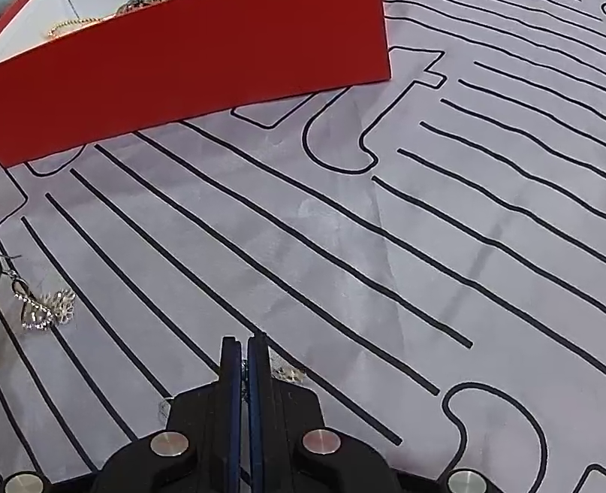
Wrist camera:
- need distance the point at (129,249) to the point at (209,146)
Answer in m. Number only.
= 0.062
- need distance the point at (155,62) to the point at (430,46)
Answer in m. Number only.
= 0.140
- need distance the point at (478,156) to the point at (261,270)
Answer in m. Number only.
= 0.098
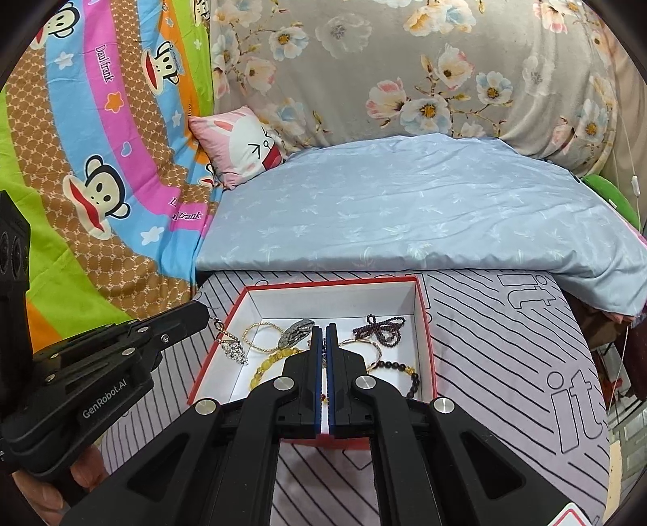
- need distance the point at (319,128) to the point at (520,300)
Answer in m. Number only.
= 1.030
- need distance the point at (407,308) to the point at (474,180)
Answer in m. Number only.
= 0.498
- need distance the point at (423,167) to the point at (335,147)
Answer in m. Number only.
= 0.457
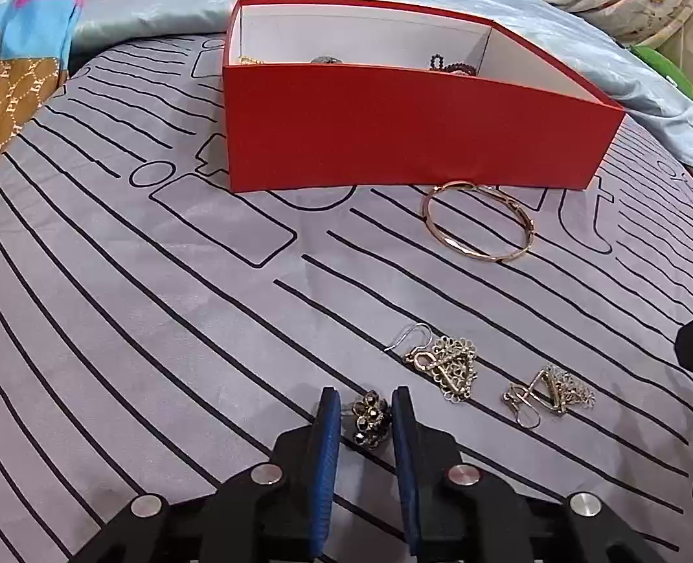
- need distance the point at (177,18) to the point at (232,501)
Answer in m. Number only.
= 0.441
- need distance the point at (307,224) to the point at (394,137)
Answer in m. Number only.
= 0.058
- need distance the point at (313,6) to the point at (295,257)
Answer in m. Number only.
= 0.233
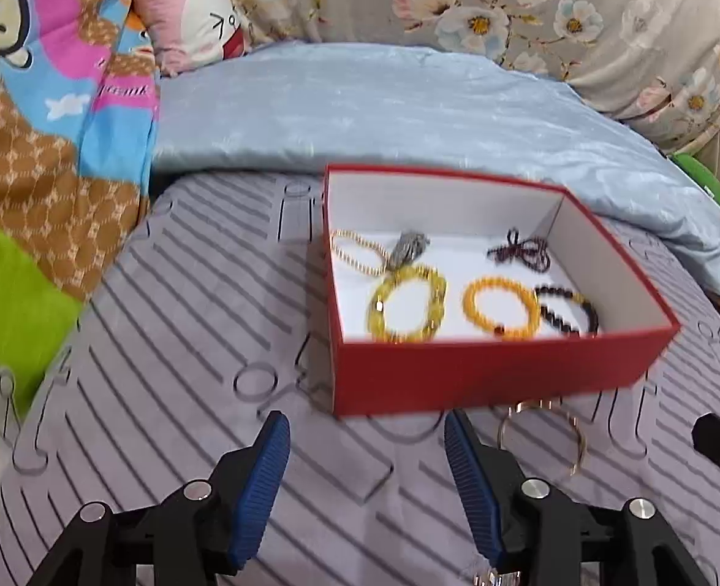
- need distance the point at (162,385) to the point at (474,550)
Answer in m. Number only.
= 0.195
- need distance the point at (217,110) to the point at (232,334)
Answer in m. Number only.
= 0.387
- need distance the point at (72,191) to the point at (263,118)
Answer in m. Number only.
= 0.252
